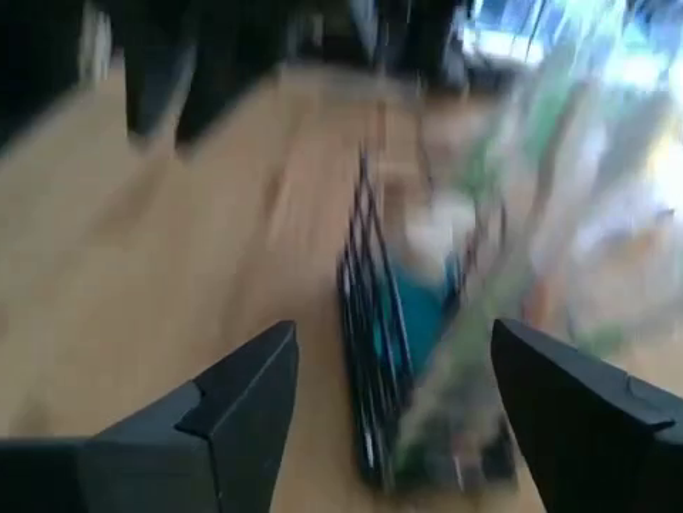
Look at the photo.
Input: Is the spot at column 326, row 261 less than 20 cm from the camera?
Options: No | Yes
Output: No
Input: I'd like the distance from the camera to the spot at column 443, row 49.
Options: 255.8 cm | 119.9 cm | 56.2 cm
Output: 56.2 cm
Input: How far back from the lens is the spot at column 561, row 492?
Options: 7.6 cm | 4.3 cm | 13.6 cm
Output: 7.6 cm
